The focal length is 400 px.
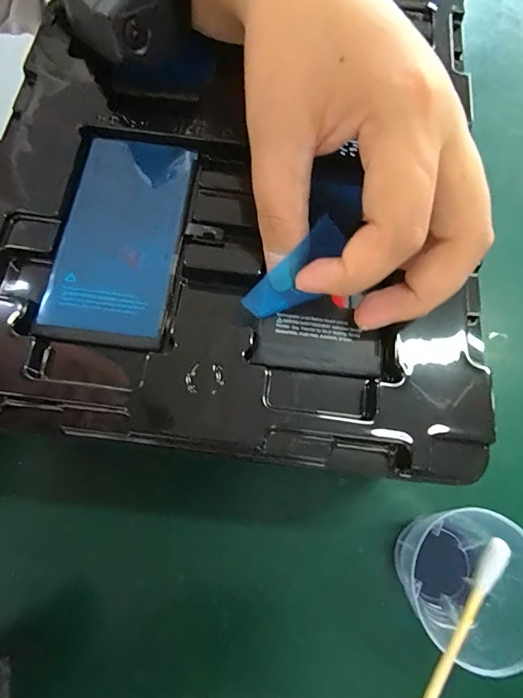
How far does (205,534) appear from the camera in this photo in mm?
232

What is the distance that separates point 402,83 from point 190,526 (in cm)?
22.8

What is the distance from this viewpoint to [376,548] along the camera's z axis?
242 mm

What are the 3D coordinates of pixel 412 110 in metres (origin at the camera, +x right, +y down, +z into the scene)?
(0.044, -0.070, 0.114)

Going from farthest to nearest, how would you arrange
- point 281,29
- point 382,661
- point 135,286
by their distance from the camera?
point 382,661 → point 135,286 → point 281,29

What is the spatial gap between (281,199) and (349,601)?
0.223 m

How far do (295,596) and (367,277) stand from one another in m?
0.192

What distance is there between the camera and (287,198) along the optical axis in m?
0.143

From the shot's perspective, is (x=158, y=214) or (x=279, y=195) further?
(x=158, y=214)

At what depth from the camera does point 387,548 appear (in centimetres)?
24.2

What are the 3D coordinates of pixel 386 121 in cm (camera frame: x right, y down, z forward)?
(3.7, -6.8, 11.7)

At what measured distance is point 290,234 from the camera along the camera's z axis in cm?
14.9

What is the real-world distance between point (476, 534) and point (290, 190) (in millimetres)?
208

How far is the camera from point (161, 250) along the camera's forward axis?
166 millimetres

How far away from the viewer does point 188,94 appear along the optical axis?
0.189 metres

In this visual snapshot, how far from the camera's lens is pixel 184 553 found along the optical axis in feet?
0.748

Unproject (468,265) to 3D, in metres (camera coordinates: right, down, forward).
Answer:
(0.071, -0.029, 0.137)

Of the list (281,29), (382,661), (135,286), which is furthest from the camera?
(382,661)

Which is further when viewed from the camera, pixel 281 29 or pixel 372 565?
pixel 372 565

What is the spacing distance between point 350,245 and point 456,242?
36 millimetres

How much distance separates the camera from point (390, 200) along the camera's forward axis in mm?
121

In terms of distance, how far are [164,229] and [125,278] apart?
1.08 inches
